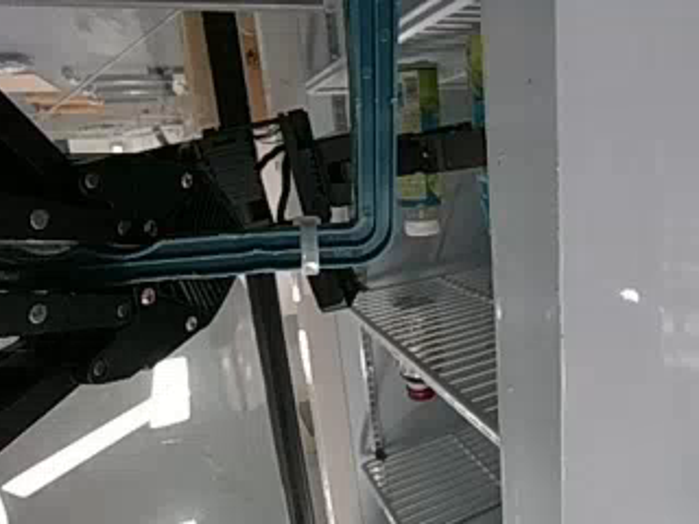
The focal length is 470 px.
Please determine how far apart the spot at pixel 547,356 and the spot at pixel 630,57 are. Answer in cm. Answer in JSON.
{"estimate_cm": 11.4}
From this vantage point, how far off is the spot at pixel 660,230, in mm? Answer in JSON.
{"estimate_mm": 174}
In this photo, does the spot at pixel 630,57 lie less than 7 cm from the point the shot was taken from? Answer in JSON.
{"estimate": false}
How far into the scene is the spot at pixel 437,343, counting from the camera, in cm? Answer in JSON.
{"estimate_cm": 48.2}
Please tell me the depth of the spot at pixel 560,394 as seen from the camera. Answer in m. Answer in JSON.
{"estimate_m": 0.176}
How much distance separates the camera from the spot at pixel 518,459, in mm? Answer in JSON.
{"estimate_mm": 202}
